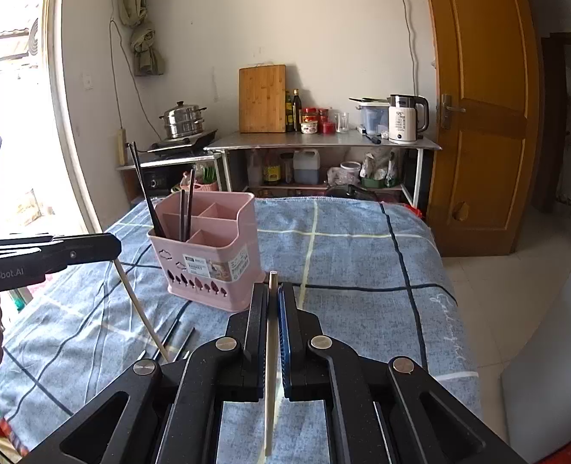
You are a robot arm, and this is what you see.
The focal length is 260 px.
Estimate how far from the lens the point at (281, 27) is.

About 49.4 inches

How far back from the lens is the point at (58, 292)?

About 14.7 inches

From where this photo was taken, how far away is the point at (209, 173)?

About 54.3 inches

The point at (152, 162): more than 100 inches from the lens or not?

No

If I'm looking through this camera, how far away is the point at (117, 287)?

About 15.4 inches

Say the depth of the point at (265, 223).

About 22.1 inches

